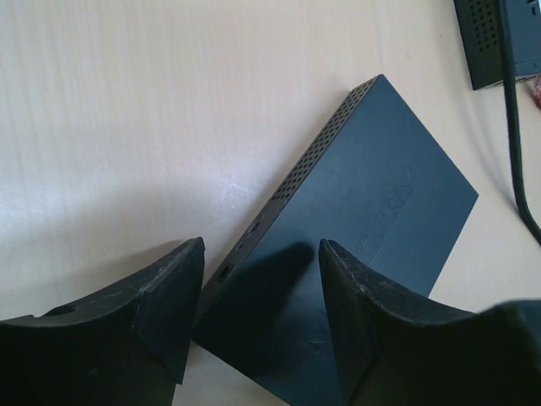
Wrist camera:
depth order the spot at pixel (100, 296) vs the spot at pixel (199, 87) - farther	the spot at pixel (199, 87)
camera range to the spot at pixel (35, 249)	13 cm
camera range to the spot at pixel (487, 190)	25 cm
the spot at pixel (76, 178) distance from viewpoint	14 cm
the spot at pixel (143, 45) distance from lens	15 cm
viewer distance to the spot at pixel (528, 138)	27 cm
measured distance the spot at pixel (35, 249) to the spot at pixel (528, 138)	34 cm
